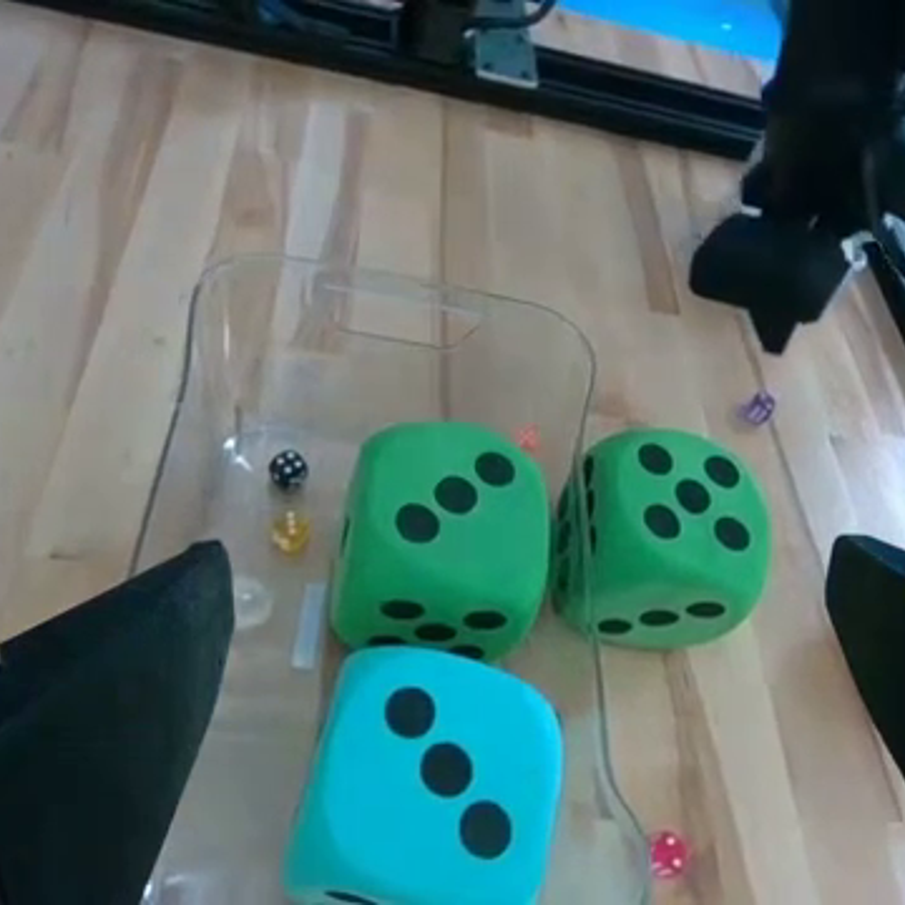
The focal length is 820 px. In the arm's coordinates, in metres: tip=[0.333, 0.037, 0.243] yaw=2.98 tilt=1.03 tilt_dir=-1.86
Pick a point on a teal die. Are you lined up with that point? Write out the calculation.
Teal die: at (426, 813)
Going straight down, the gripper lands at: (395, 862)
Error right in the image: about 0.008 m
Error up in the image: about 0.014 m
Image right, in the arm's axes = (cos(yaw), sin(yaw)) = (cos(2.98), sin(2.98)) = (-0.987, 0.161)
Image up, in the arm's axes = (-sin(yaw), cos(yaw)) = (-0.161, -0.987)
Move = error right * image right + error up * image up = 0.008 * (-0.987, 0.161) + 0.014 * (-0.161, -0.987) = (-0.010, -0.013) m
New position = tip + move = (0.333, 0.037) + (-0.010, -0.013) = (0.323, 0.024) m
Distance to move = sqrt((-0.010)^2 + (-0.013)^2) = 0.016 m
Lined up (within 0.02 m)? 0.016 < 0.02, so yes
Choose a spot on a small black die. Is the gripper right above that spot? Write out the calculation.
Small black die: at (287, 468)
Going straight down, the gripper lands at: (395, 862)
Error right in the image: about -0.056 m
Error up in the image: about 0.179 m
Image right, in the arm's axes = (cos(yaw), sin(yaw)) = (cos(2.98), sin(2.98)) = (-0.987, 0.161)
Image up, in the arm's axes = (-sin(yaw), cos(yaw)) = (-0.161, -0.987)
Move = error right * image right + error up * image up = -0.056 * (-0.987, 0.161) + 0.179 * (-0.161, -0.987) = (0.026, -0.186) m
New position = tip + move = (0.333, 0.037) + (0.026, -0.186) = (0.359, -0.149) m
Distance to move = sqrt(0.026^2 + (-0.186)^2) = 0.188 m
Lined up (within 0.02 m)? 0.188 >= 0.02, so no
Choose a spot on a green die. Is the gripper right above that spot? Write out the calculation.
Green die: at (443, 536)
Going straight down, the gripper lands at: (395, 862)
Error right in the image: about 0.011 m
Error up in the image: about 0.112 m
Image right, in the arm's axes = (cos(yaw), sin(yaw)) = (cos(2.98), sin(2.98)) = (-0.987, 0.161)
Image up, in the arm's axes = (-sin(yaw), cos(yaw)) = (-0.161, -0.987)
Move = error right * image right + error up * image up = 0.011 * (-0.987, 0.161) + 0.112 * (-0.161, -0.987) = (-0.029, -0.109) m
New position = tip + move = (0.333, 0.037) + (-0.029, -0.109) = (0.304, -0.072) m
Distance to move = sqrt((-0.029)^2 + (-0.109)^2) = 0.113 m
Lined up (within 0.02 m)? 0.113 >= 0.02, so no
